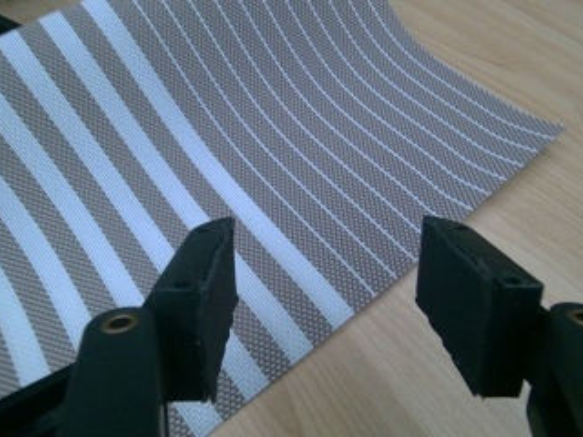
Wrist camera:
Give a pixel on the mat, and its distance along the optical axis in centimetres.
(183, 137), 22.7 centimetres
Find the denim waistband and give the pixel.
not found
